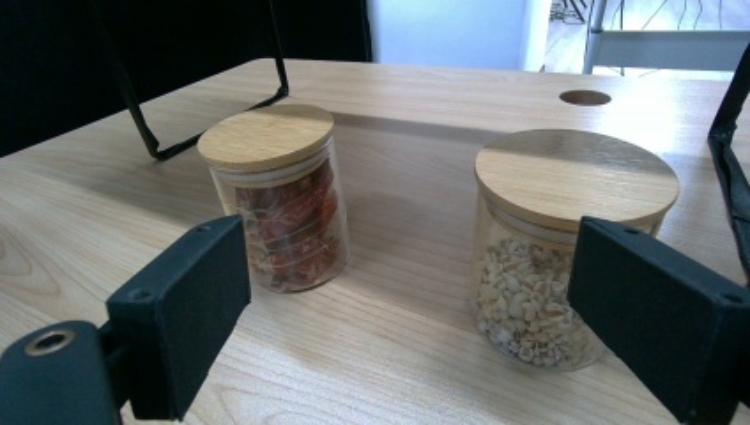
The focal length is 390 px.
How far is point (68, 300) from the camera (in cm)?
22.9
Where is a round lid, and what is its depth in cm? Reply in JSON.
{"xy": [556, 174], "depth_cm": 13.9}
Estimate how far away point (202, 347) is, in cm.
7.4
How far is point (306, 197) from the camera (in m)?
0.190
